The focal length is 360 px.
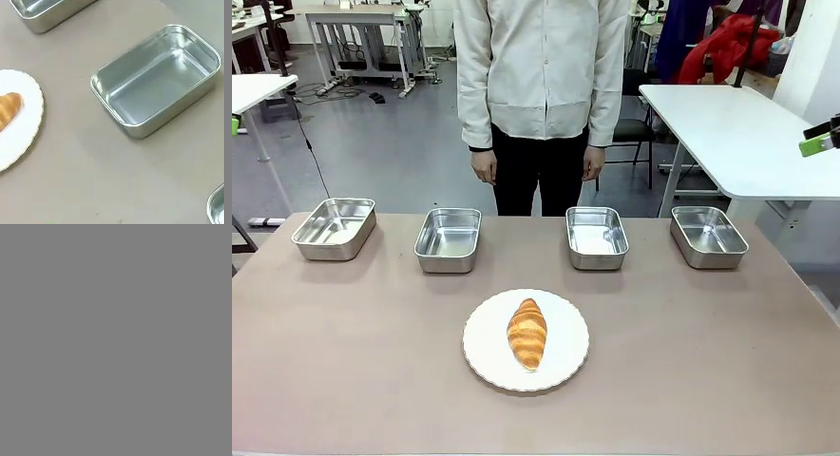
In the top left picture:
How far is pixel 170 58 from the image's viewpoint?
607 mm

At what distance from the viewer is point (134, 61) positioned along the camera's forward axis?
1.916 feet

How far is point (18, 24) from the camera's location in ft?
2.488

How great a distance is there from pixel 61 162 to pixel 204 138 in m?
0.223

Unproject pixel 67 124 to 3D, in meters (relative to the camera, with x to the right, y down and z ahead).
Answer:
(-0.073, 0.020, 0.588)

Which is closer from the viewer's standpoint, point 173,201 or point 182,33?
point 173,201

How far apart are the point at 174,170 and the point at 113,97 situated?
6.55 inches

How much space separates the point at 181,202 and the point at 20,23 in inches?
20.58

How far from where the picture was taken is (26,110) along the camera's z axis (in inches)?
24.15

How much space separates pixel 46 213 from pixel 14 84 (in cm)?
25.7

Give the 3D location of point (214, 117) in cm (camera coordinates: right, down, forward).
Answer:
(15.6, 0.8, 53.1)

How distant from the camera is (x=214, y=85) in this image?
1.812ft

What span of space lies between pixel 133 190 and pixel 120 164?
48 millimetres

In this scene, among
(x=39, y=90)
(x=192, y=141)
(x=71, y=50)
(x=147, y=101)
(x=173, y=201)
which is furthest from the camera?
(x=71, y=50)

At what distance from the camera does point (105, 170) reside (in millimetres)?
530

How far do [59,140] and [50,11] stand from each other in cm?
26.6

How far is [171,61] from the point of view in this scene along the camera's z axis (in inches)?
23.77

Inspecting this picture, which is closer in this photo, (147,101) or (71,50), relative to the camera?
(147,101)

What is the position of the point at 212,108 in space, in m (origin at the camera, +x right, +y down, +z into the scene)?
(0.156, -0.006, 0.540)

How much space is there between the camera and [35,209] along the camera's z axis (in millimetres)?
524

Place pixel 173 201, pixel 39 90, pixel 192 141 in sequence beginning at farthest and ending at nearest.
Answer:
1. pixel 39 90
2. pixel 192 141
3. pixel 173 201

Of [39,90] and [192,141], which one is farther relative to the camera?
[39,90]

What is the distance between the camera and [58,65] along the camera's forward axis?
66.2 cm
